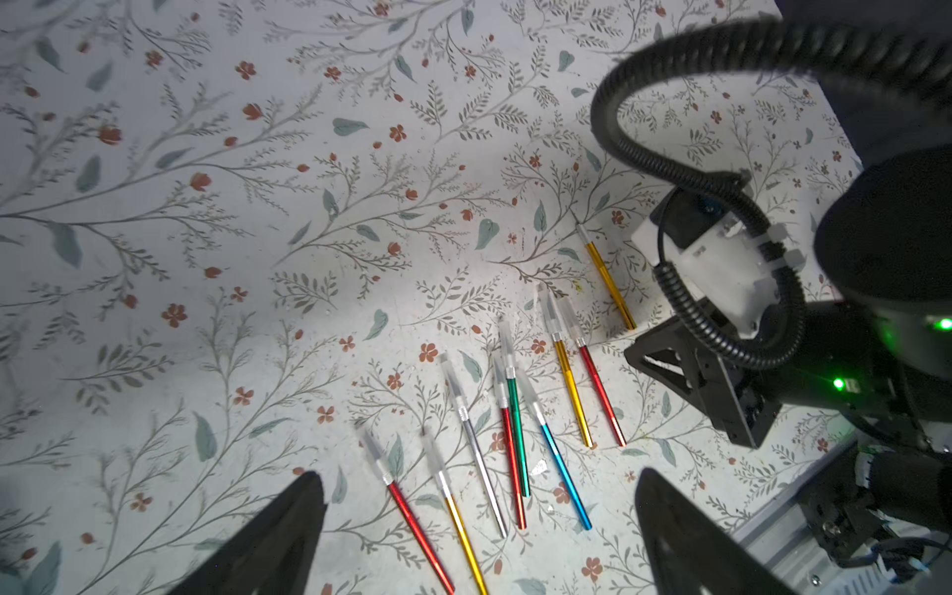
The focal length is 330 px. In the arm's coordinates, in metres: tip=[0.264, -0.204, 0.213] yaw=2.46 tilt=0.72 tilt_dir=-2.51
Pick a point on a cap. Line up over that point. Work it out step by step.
Cap: pixel (497, 360)
Spot straight below the gripper: (424, 415)
Gap right in the image ≈ 0.064 m
Gap up in the image ≈ 0.043 m
Image right, in the arm's axes = (cos(yaw), sin(yaw)) = (cos(2.46), sin(2.46)) = (-0.777, 0.630)
Image up, in the arm's axes = (-sin(yaw), cos(yaw)) = (-0.630, -0.777)
Move = gap right × image right + gap up × image up = 0.064 × (-0.777, 0.630) + 0.043 × (-0.630, -0.777) = (-0.077, 0.007) m
New position = tip + move = (0.264, -0.204) + (-0.077, 0.007) = (0.187, -0.197) m
Distance to move = √((-0.077)² + 0.007²) = 0.077 m
Lined up before the move (within 0.02 m)? 0.077 ≥ 0.02, so no
